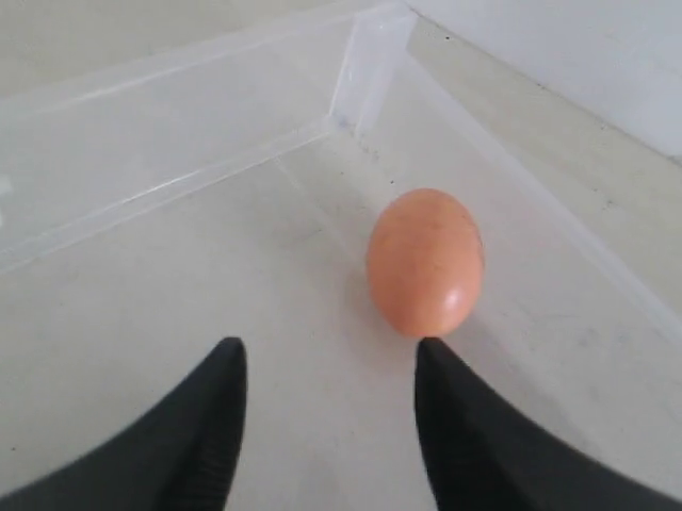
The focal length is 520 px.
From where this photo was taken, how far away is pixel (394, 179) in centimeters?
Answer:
I'd estimate 25.8 cm.
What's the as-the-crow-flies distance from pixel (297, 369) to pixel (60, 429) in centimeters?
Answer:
My estimate is 8.0 cm.
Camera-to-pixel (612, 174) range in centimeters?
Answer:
Roughly 29.4 cm from the viewpoint.
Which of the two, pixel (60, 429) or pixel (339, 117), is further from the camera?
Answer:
Pixel (339, 117) lies farther out.
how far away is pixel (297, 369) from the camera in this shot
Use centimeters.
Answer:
That's 19.7 cm.
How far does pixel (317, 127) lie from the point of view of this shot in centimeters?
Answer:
26.6 cm from the camera.
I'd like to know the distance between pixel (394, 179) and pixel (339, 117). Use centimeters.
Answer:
Straight line: 4.5 cm.
